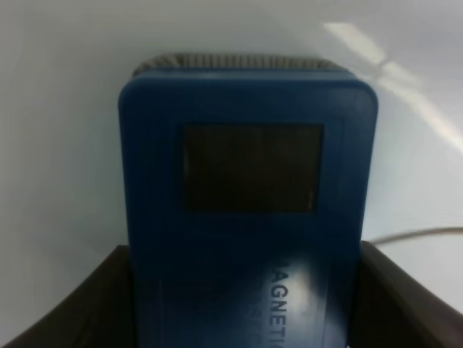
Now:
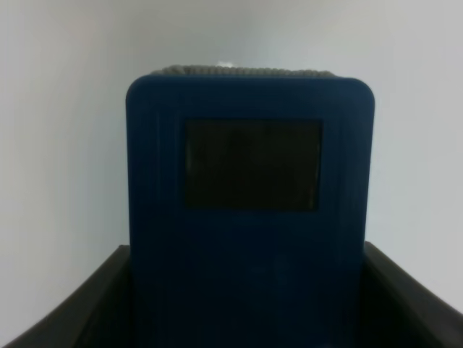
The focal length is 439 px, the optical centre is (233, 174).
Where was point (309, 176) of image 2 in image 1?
moved
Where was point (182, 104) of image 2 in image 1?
moved
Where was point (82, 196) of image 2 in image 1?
out of view
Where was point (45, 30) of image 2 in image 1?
out of view
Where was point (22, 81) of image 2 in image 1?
out of view
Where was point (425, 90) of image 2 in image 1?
out of view
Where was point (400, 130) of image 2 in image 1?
out of view
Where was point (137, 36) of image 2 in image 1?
out of view
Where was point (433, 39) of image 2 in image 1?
out of view
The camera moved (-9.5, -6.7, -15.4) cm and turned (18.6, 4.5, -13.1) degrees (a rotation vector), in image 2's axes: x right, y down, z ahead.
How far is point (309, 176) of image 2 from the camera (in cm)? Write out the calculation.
Match in image 1: it moved, so can't triangulate
Depth by eye: about 9.6 cm
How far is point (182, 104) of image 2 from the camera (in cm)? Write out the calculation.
Match in image 1: it moved, so can't triangulate
Depth by eye: about 9.2 cm
